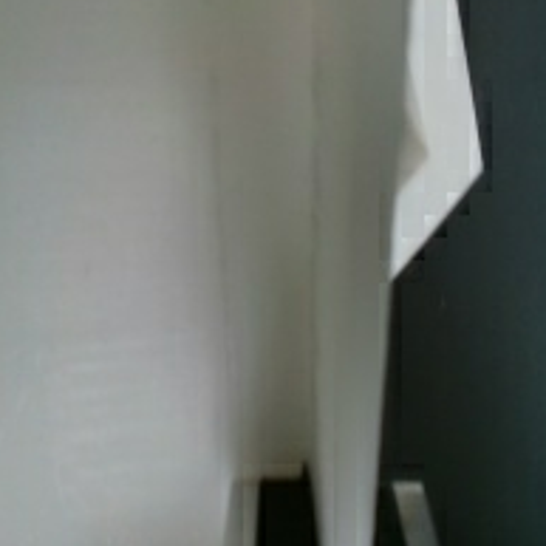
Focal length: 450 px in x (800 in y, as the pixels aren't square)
Q1. Which one is closer to the lens, the point at <533, 405> or the point at <462, 301>, in this image?
A1. the point at <462, 301>

Q2. What's the range from the camera to the point at <488, 140>? No need to be exact.
A2. 8 inches

Q3. Give me the range from the camera to the point at <504, 46>. No need to be exact.
A3. 8 inches

Q4. From this vantage point, how far off is the point at <445, 507>? No need to be exact.
A4. 11 inches

Q5. The point at <485, 287> vs the point at <496, 38>: is the first one nearer the camera?
A5. nope

Q6. Tell me how far it is between the point at <533, 405> and the point at <485, 287>. No need to be exact.
A6. 3 inches

